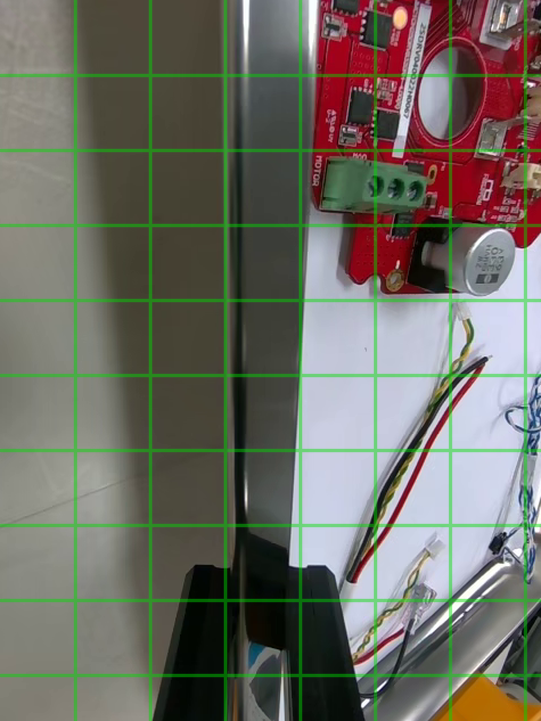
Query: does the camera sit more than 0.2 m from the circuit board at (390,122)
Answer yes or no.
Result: no
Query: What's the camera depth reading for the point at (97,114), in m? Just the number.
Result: 0.084
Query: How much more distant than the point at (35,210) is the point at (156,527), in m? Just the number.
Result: 0.049
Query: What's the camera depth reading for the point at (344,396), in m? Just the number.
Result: 0.165
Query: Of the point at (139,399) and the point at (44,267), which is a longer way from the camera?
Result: point at (139,399)
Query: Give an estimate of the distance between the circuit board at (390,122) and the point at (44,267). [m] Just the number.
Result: 0.095
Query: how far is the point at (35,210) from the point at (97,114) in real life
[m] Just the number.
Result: 0.022
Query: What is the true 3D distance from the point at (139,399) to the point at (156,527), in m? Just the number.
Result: 0.045
